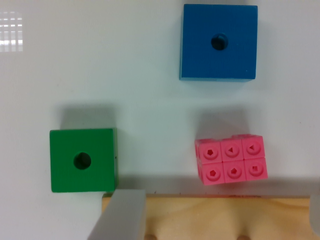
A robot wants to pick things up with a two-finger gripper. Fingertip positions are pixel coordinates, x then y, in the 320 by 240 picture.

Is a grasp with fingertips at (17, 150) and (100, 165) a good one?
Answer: No

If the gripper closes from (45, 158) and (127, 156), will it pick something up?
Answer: Yes

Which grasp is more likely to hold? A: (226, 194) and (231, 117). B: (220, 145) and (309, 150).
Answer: A

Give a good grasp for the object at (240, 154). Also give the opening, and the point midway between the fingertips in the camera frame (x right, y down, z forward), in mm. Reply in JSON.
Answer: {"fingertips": [[222, 126], [230, 186]], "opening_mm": 61, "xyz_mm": [67, 38, 312]}

